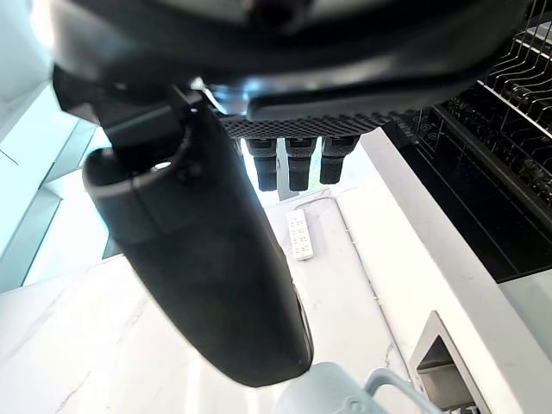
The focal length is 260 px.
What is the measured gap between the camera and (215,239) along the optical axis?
5.8 cm

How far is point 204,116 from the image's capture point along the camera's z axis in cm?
5.7

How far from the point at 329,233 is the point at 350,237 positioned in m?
0.07

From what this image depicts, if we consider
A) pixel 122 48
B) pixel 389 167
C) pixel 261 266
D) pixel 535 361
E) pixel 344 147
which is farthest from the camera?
pixel 389 167

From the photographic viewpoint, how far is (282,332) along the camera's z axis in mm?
73

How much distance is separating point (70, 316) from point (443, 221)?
1366 mm

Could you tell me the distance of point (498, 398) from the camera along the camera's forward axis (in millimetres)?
223

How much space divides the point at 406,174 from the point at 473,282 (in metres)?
0.15

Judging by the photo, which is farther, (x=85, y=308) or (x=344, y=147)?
(x=85, y=308)

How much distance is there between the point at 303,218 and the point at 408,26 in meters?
0.94

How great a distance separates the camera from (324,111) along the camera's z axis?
58 millimetres

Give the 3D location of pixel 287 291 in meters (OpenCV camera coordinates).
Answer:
(0.002, 0.023, 0.074)

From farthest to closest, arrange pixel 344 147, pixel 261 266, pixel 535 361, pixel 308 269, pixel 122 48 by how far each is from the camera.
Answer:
pixel 308 269 > pixel 535 361 > pixel 344 147 > pixel 261 266 > pixel 122 48

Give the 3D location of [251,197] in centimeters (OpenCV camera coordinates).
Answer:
(-0.7, -0.3, 6.2)

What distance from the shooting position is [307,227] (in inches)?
37.83

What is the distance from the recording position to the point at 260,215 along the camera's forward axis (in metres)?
0.07

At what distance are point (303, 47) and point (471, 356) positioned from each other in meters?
0.34

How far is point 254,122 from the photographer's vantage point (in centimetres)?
7.4

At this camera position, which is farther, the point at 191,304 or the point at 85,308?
the point at 85,308

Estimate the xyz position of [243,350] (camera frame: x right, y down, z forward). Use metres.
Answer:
(-0.010, 0.039, 0.071)

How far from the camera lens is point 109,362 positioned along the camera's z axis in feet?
2.79

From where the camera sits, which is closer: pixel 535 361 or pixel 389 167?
pixel 535 361
